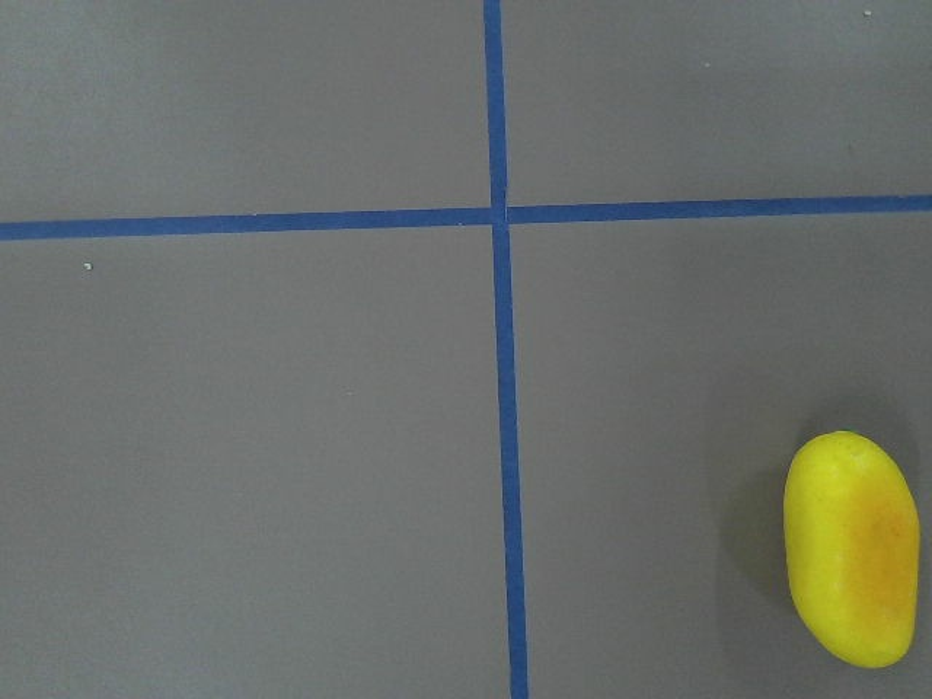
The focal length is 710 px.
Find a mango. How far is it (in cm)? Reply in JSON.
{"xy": [852, 548], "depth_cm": 35.0}
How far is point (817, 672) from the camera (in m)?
0.391
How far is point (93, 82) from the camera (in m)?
0.387
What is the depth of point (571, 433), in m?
0.390
